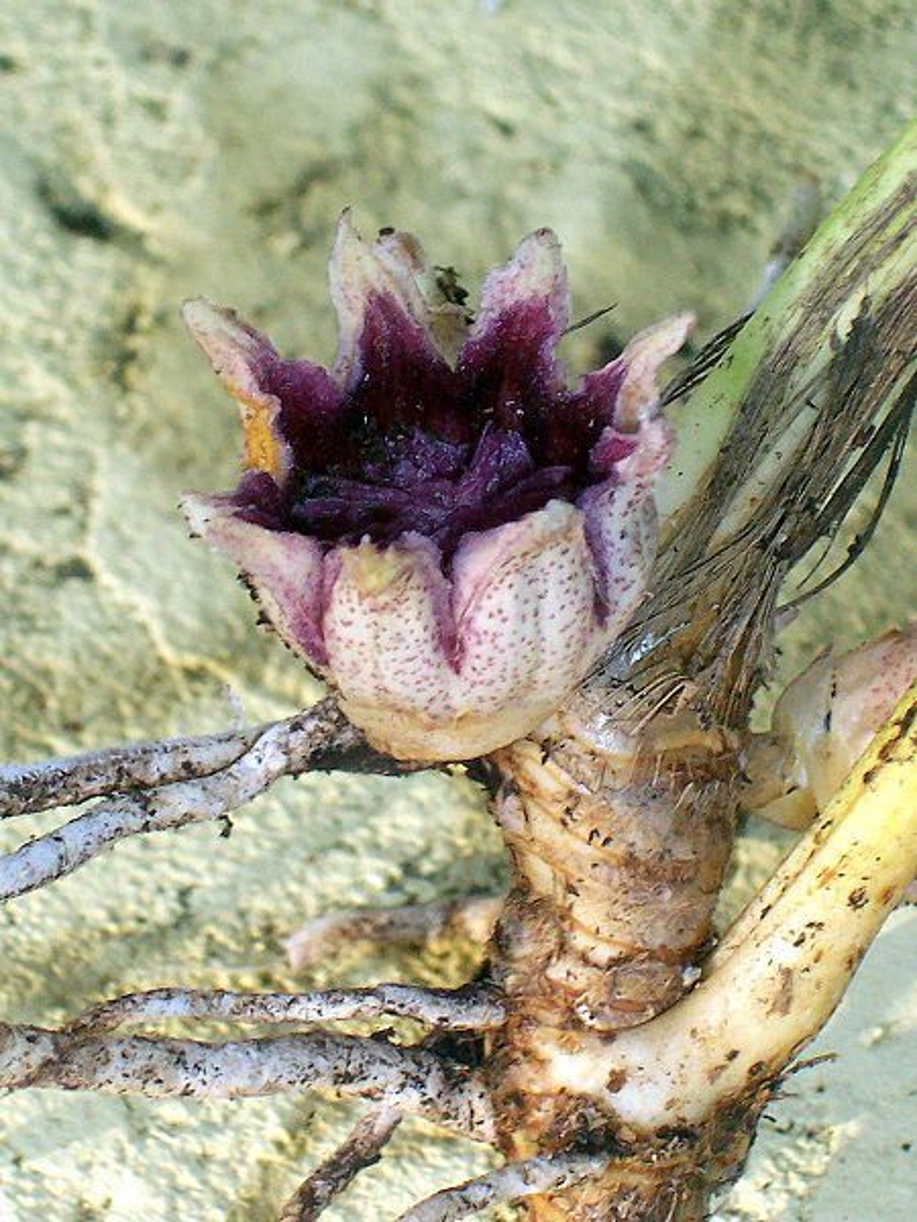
Estimate depth: the dark purple flower center seen at x=433, y=434. 0.117 m
What distance separates the pale speckled petal seen at x=390, y=636 from the camera? 0.105 m
Tell me how far into the scene the point at x=62, y=701 sits, measured from the camera. 0.156 m
Could you tell me how far apart the purple flower seen at x=441, y=495 and the dark purple flower center seen at x=433, y=434 really are? 0.004 m
